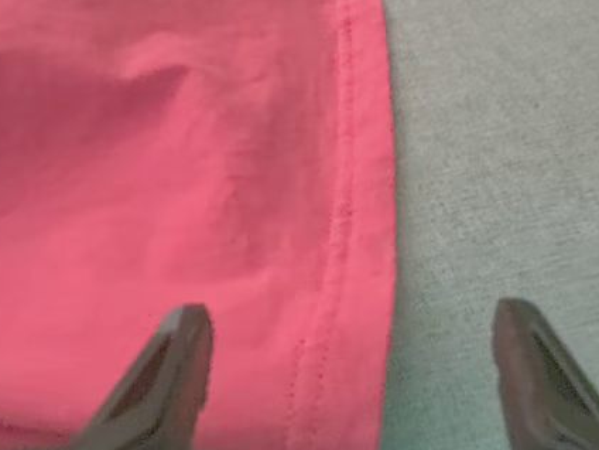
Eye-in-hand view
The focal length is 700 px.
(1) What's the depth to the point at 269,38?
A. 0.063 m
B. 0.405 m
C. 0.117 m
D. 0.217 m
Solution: D
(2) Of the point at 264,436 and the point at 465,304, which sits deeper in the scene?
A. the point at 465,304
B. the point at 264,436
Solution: A
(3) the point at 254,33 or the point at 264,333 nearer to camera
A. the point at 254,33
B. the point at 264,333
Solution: B
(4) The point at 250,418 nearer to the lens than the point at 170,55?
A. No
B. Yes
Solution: B
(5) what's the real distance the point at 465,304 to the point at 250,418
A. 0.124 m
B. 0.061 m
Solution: B
